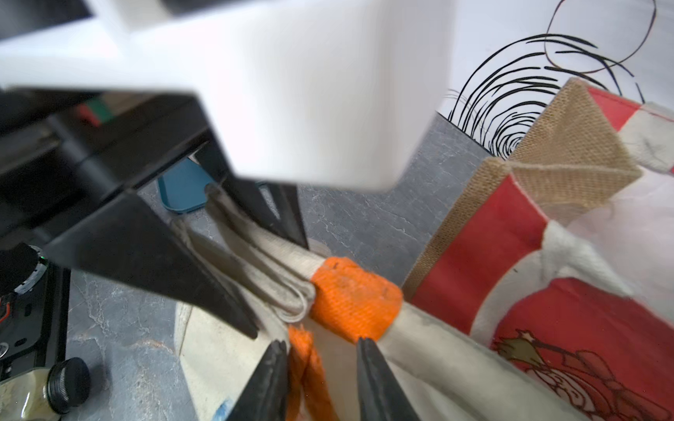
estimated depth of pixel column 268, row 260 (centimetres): 12
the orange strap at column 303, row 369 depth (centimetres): 9
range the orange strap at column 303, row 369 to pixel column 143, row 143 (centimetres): 8
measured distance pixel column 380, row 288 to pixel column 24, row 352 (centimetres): 40
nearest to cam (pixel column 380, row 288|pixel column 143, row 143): pixel column 143, row 143
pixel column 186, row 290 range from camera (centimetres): 8
